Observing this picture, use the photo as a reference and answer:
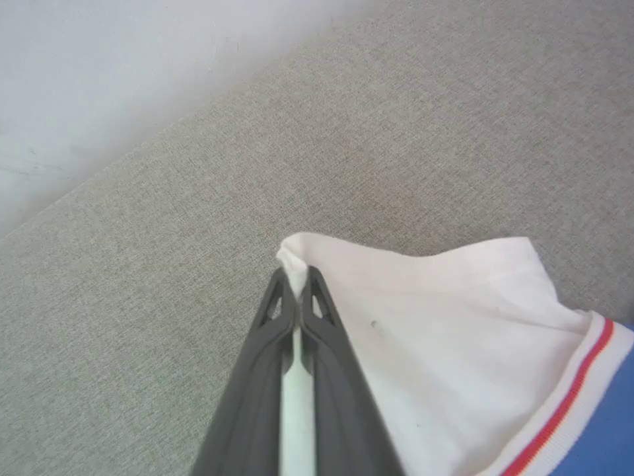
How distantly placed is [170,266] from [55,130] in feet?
0.803

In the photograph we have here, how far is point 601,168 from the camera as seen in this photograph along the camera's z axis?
19.6 cm

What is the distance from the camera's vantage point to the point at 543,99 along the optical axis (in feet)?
0.718

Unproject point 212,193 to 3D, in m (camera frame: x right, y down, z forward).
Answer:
(-0.066, -0.028, 0.203)

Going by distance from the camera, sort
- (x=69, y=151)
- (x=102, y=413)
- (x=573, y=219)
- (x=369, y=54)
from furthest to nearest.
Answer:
(x=69, y=151) > (x=369, y=54) > (x=573, y=219) > (x=102, y=413)

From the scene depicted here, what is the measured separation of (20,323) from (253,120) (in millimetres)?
189

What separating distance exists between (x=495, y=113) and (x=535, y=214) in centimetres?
7.5

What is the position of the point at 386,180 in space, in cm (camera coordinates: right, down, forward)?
(4.1, -3.4, 19.8)

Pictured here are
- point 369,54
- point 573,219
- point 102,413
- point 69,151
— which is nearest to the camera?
point 102,413

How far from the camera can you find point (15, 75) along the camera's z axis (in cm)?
25.3

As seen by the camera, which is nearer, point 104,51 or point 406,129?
point 406,129

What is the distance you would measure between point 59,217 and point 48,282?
0.046 meters

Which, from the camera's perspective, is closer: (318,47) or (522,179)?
(522,179)

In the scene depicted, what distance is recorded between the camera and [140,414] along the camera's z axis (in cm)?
15.2

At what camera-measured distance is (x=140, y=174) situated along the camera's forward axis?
0.215 m

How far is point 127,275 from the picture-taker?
18.3 cm

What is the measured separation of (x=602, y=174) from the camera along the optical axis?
0.637 ft

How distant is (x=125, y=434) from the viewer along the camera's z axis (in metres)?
0.148

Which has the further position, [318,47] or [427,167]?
[318,47]

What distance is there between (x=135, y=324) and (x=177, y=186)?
3.48 inches

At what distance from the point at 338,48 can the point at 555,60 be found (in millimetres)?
156

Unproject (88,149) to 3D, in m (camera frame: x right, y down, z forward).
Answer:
(-0.247, -0.096, 0.344)

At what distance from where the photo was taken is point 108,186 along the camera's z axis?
8.36 inches
